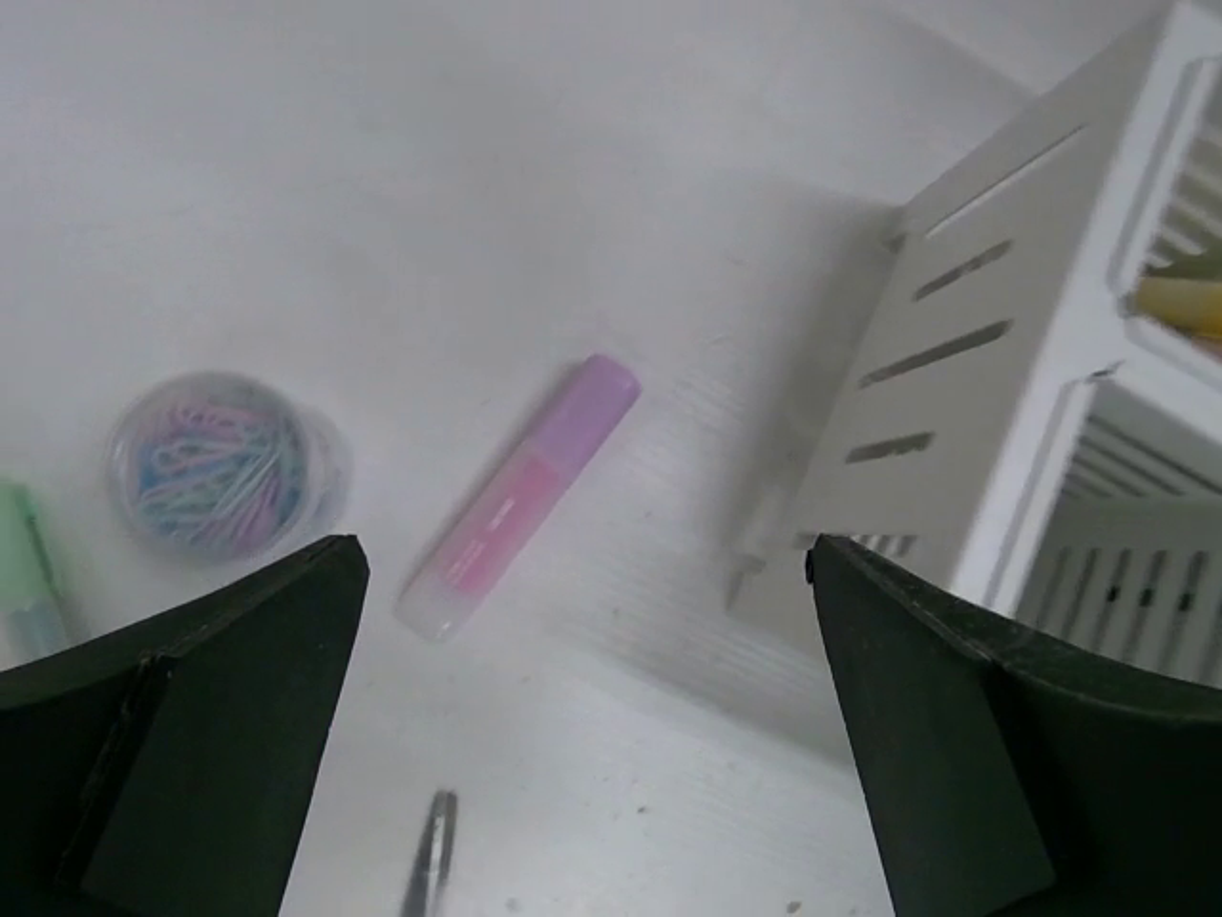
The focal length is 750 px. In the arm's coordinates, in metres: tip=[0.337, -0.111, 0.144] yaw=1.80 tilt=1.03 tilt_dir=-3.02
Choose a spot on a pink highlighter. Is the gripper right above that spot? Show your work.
Pink highlighter: pixel (575, 425)
Where the gripper would land: (540, 558)
Gap right in the image: about 0.011 m
Gap up in the image: about 0.047 m
Image right, in the arm's axes = (cos(yaw), sin(yaw)) = (cos(1.80), sin(1.80)) = (-0.227, 0.974)
Image up, in the arm's axes = (-sin(yaw), cos(yaw)) = (-0.974, -0.227)
Move = gap right * image right + gap up * image up = 0.011 * (-0.227, 0.974) + 0.047 * (-0.974, -0.227) = (-0.048, 0.000) m
Goal = tip + move = (0.337, -0.111) + (-0.048, 0.000) = (0.289, -0.111) m
Length of the move = sqrt((-0.048)^2 + 0.000^2) = 0.048 m
Lined up (within 0.02 m)? 0.048 >= 0.02, so no
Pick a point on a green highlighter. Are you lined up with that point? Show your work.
Green highlighter: pixel (31, 621)
Where the gripper would land: (540, 558)
Gap right in the image: about -0.165 m
Gap up in the image: about -0.021 m
Image right, in the arm's axes = (cos(yaw), sin(yaw)) = (cos(1.80), sin(1.80)) = (-0.227, 0.974)
Image up, in the arm's axes = (-sin(yaw), cos(yaw)) = (-0.974, -0.227)
Move = gap right * image right + gap up * image up = -0.165 * (-0.227, 0.974) + (-0.021) * (-0.974, -0.227) = (0.058, -0.156) m
Goal = tip + move = (0.337, -0.111) + (0.058, -0.156) = (0.395, -0.267) m
Length of the move = sqrt(0.058^2 + (-0.156)^2) = 0.166 m
Lined up (within 0.02 m)? 0.166 >= 0.02, so no
